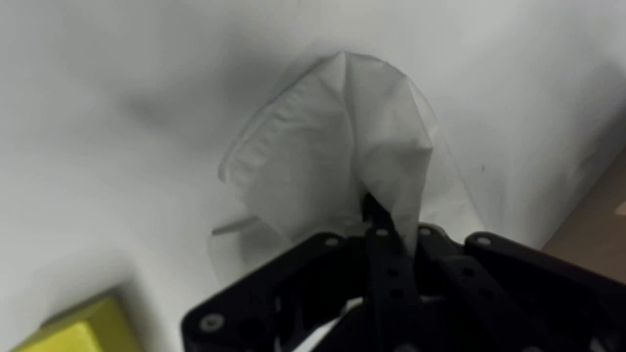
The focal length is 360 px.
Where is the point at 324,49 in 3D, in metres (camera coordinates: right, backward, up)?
(0.004, -0.170, 0.061)

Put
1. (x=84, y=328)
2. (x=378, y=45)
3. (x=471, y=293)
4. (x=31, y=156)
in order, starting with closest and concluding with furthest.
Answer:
1. (x=471, y=293)
2. (x=84, y=328)
3. (x=31, y=156)
4. (x=378, y=45)

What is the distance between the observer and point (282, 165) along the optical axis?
6.26 inches

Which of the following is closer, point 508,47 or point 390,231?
point 390,231

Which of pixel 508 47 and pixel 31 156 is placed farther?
pixel 508 47

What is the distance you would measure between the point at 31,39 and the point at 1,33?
10 millimetres

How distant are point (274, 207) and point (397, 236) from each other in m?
0.06

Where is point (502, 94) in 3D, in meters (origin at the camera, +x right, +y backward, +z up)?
(0.102, -0.196, 0.045)

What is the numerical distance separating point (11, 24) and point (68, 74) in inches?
1.05

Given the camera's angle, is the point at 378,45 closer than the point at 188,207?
No

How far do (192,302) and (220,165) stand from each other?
60mm

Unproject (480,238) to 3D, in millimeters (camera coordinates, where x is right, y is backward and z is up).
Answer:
(56, -122, -21)

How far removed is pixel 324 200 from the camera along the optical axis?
159mm

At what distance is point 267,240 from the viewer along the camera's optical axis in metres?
0.16

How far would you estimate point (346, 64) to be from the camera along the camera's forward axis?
161 mm

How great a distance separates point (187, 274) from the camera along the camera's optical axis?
0.506 ft

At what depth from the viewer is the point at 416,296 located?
0.09 m

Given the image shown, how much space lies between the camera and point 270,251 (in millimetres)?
162

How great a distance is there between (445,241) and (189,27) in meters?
0.14

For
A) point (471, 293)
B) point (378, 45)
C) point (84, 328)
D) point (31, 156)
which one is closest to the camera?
point (471, 293)

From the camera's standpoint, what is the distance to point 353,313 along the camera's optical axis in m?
0.09

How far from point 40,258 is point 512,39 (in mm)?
248

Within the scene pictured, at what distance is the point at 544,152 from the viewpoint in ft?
0.66
